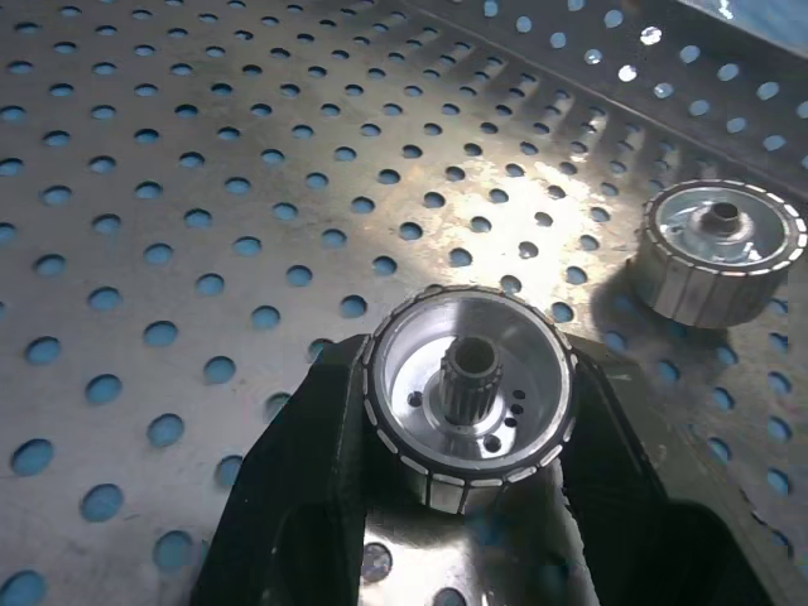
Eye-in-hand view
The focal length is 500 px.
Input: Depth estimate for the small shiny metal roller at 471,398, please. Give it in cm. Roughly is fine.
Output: 9
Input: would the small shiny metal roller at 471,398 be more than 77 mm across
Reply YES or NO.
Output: NO
